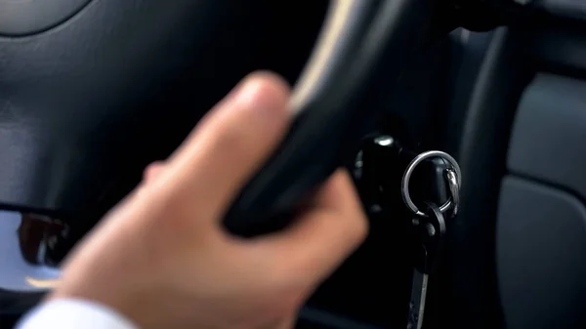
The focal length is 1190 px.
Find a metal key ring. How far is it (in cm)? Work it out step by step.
Pixel: (452, 188)
Edges: (401, 193), (459, 170)
Size in the image = sqrt((459 - 401)^2 + (193 - 170)^2) = 62 px
Real size ≈ 2.9 cm
Depth = focal length * real size / size in the image = 1190 * 2.9 / 62 = 55.7 cm
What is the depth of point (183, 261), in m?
0.326
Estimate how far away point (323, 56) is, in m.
0.370
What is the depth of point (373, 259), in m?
0.718
